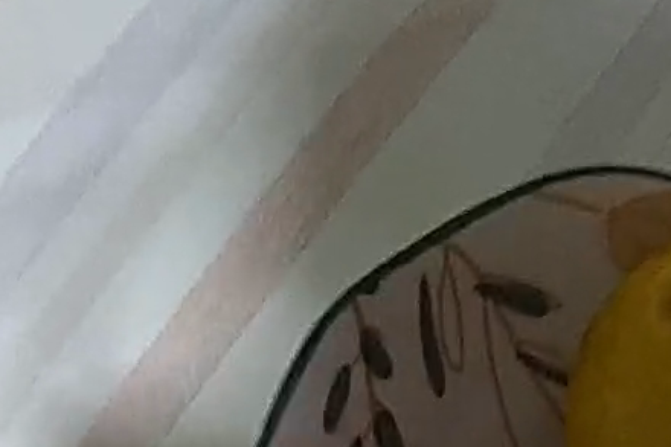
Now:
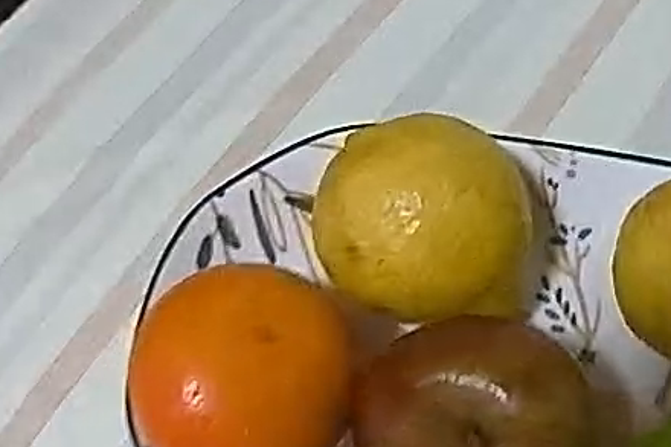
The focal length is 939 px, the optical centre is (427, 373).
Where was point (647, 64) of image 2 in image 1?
out of view
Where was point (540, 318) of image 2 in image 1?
out of view
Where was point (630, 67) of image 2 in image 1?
out of view
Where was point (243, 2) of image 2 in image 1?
out of view
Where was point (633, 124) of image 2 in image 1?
out of view
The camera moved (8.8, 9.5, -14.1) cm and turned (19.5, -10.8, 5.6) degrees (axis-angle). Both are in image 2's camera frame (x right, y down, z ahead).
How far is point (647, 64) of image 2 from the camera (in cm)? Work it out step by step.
Same point in image 1: out of view, so can't triangulate
Depth by eye ≈ 34.6 cm
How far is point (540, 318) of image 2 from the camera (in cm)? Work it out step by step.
Same point in image 1: out of view, so can't triangulate
Depth by eye ≈ 29.7 cm
